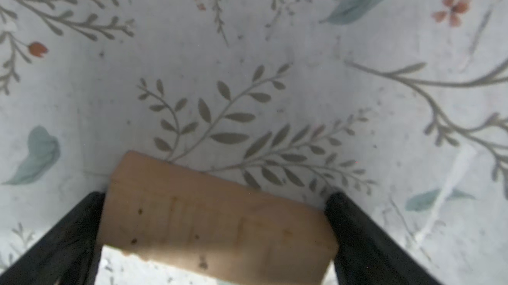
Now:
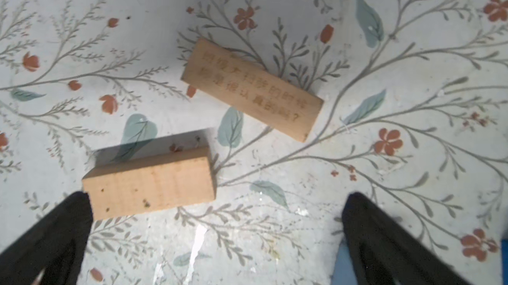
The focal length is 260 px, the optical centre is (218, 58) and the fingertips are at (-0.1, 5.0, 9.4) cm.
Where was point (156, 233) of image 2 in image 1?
[384, 157]
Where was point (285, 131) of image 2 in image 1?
out of view
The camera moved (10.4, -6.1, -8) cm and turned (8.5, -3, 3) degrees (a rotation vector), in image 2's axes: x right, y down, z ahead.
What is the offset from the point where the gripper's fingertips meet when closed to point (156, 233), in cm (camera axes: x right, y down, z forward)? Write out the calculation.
In image 1: (384, 157)
Lens distortion: small
Without the rotation = (384, 157) rotated by (-8.5, 3, -3) degrees = (423, 199)
Parallax in x = 423 − 156 = 267 px
Pixels from centre = 423 − 218 = 205 px
Depth = (focal length × move right − pixels from centre × move ahead) / parallax = (260 × 10.4 − 205 × (-8)) / 267 = (2704 − (-1640)) / 267 = 4344 / 267 = 16.3 cm
Right of the camera ≈ -3.9 cm
Down from the camera ≈ 10.3 cm
Offset = (right, down, depth) − fingertips = (-3.9, 10.3, 16.3) − (-0.1, 5.0, 9.4) = (-3.8, 5.3, 6.9) cm
Between the fingers? no
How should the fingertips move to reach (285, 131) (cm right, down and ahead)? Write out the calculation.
In image 1: out of view, so can't triangulate
Depth ≈ 14.1 cm
Right of the camera ≈ 3.7 cm
Down from the camera ≈ 3.7 cm
Offset = (right, down, depth) − fingertips = (3.7, 3.7, 14.1) − (-0.1, 5.0, 9.4) = (3.8, -1.3, 4.7) cm
Between the fingers? no
